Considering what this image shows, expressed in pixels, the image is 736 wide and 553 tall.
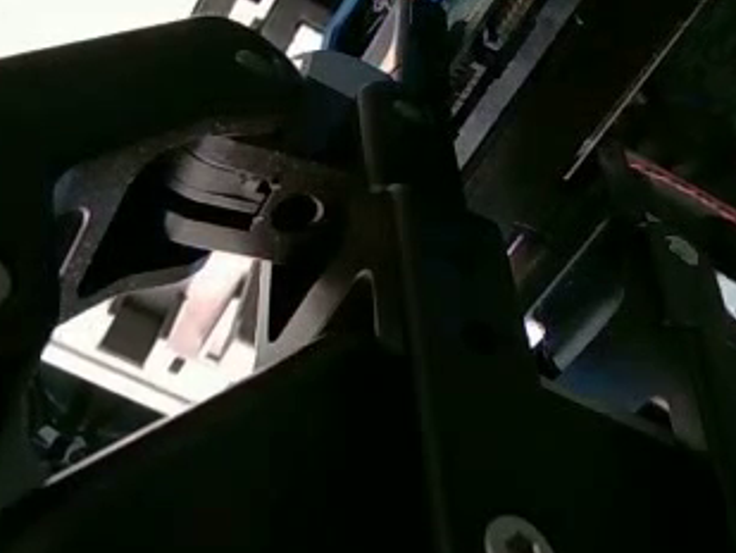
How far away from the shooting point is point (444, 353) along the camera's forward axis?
3.26 inches

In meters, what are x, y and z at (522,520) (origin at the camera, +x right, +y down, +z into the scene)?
(0.012, 0.018, 0.073)

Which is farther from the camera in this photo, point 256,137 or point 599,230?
point 599,230

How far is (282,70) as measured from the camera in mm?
110

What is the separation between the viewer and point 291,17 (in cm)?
30.1

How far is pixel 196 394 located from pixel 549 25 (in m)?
0.556

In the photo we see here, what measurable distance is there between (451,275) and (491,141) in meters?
0.051

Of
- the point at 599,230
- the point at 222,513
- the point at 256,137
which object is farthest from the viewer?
the point at 599,230

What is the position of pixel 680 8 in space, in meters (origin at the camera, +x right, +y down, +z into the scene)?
(0.044, -0.038, 0.127)

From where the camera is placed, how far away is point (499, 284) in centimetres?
9.3

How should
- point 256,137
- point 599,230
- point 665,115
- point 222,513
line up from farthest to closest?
1. point 665,115
2. point 599,230
3. point 256,137
4. point 222,513

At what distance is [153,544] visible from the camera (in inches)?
2.60

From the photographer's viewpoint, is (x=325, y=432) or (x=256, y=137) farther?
(x=256, y=137)

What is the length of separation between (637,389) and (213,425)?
0.185 ft

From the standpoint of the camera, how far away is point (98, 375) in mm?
651

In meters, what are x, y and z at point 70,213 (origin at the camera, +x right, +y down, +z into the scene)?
(-0.027, -0.006, 0.089)

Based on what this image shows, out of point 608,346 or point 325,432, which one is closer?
point 325,432

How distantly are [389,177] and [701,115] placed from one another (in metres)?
0.346

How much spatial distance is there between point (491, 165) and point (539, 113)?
0.011 metres

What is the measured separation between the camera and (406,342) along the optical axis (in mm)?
85

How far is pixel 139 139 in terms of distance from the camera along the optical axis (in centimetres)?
9.2

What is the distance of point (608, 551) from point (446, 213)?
1.45 inches

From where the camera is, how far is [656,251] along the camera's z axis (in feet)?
0.401
